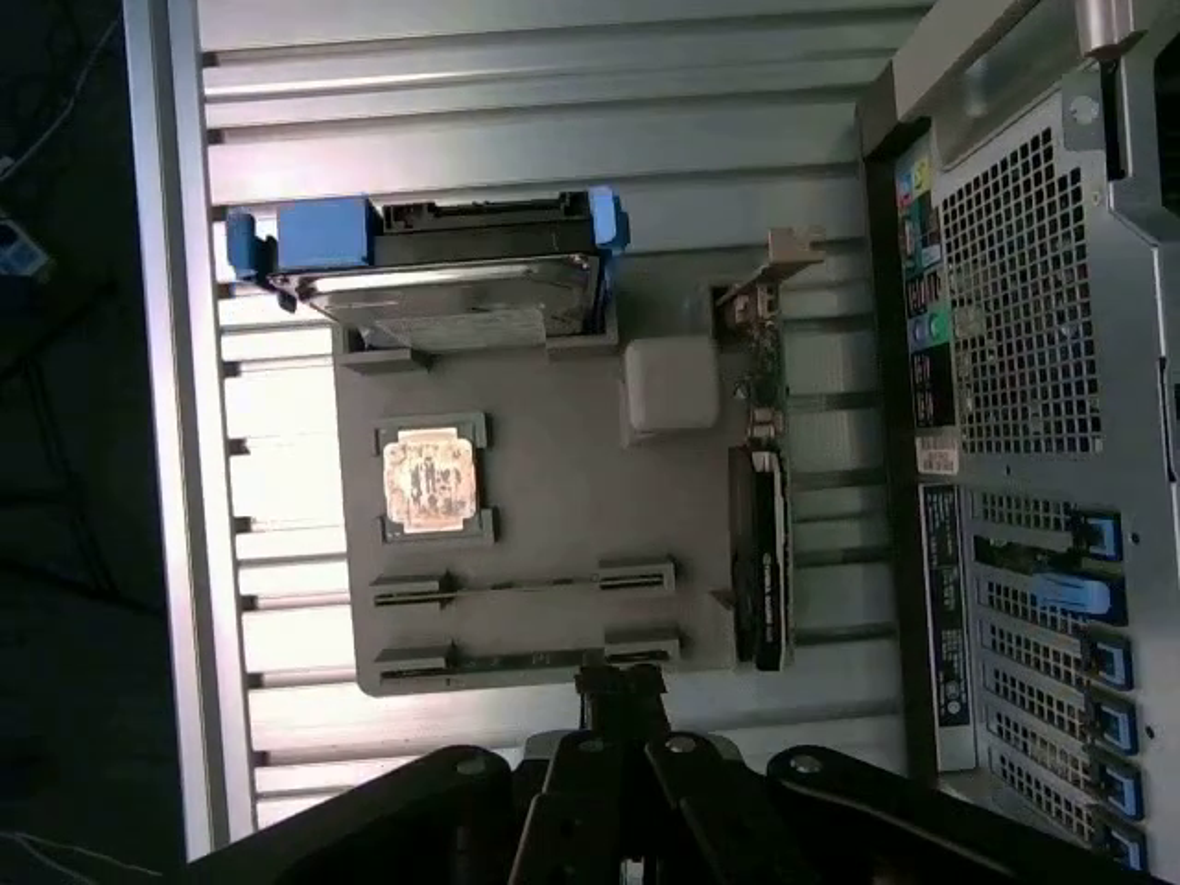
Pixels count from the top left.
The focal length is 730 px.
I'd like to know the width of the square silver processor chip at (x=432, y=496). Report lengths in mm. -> approx. 43 millimetres
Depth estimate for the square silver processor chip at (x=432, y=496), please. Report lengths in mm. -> approx. 345 millimetres
